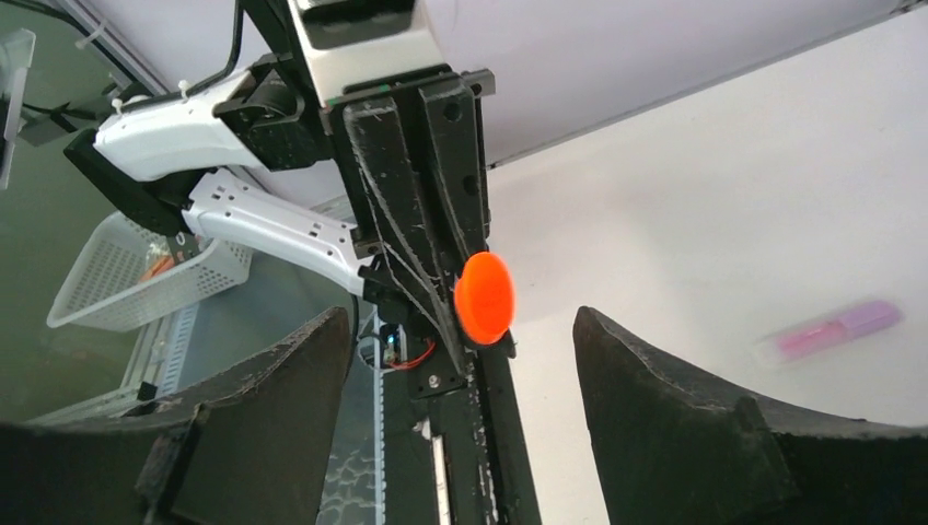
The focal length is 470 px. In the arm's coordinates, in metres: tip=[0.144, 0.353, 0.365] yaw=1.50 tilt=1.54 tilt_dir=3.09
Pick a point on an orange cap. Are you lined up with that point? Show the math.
Orange cap: at (485, 290)
Spot straight below the gripper: (465, 319)
Gap right in the image ~ 0.008 m
Gap up in the image ~ 0.007 m
Image right, in the arm's axes = (cos(yaw), sin(yaw)) = (cos(1.50), sin(1.50)) = (0.071, 0.997)
Image up, in the arm's axes = (-sin(yaw), cos(yaw)) = (-0.997, 0.071)
Move = gap right * image right + gap up * image up = 0.008 * (0.071, 0.997) + 0.007 * (-0.997, 0.071) = (-0.006, 0.008) m
New position = tip + move = (0.144, 0.353) + (-0.006, 0.008) = (0.138, 0.361) m
Length of the move = sqrt((-0.006)**2 + 0.008**2) = 0.010 m
Lined up (within 0.02 m)? 0.010 < 0.02, so yes
